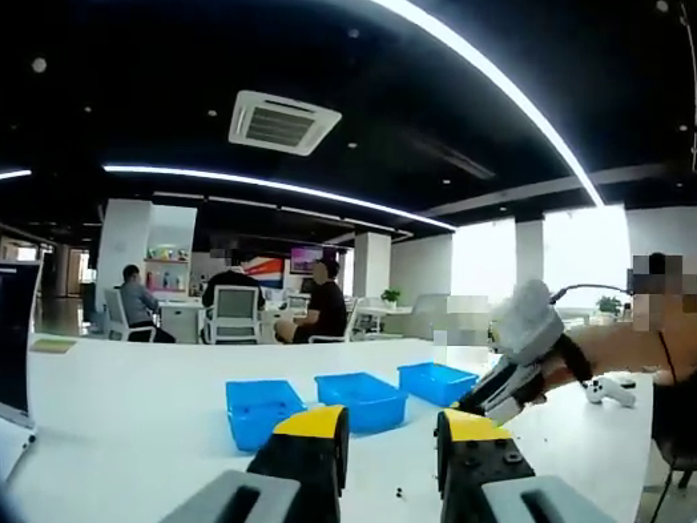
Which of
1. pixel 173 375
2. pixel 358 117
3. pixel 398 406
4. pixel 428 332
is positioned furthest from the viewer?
pixel 358 117

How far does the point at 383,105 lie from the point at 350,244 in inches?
142.04

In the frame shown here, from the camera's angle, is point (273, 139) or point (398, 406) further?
point (273, 139)

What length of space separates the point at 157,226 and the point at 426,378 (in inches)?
163.18

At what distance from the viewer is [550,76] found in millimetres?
1500

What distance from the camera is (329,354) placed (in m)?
0.98

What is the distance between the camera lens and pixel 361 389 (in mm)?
564

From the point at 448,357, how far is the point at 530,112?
84.39 inches

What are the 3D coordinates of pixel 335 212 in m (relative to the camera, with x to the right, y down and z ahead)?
(-0.249, -0.932, 5.291)

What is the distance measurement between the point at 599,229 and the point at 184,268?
20.937ft

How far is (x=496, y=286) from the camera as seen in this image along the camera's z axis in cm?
448.8

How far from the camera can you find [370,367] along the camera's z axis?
2.678ft

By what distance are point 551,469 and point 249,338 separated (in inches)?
104.23

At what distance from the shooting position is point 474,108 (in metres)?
2.20

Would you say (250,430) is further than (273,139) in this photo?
No

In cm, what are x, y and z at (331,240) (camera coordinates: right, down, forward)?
(-34.3, -43.4, 575.0)

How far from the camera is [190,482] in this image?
211mm

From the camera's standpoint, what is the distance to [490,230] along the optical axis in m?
4.75

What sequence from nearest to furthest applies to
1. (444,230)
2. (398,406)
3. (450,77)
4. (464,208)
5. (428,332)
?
(398,406) < (428,332) < (450,77) < (464,208) < (444,230)

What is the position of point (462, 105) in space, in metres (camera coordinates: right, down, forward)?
(1.011, -1.499, 2.202)

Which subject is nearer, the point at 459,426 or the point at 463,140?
the point at 459,426

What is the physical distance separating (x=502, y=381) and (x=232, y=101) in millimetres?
2827

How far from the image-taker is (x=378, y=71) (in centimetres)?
189.7
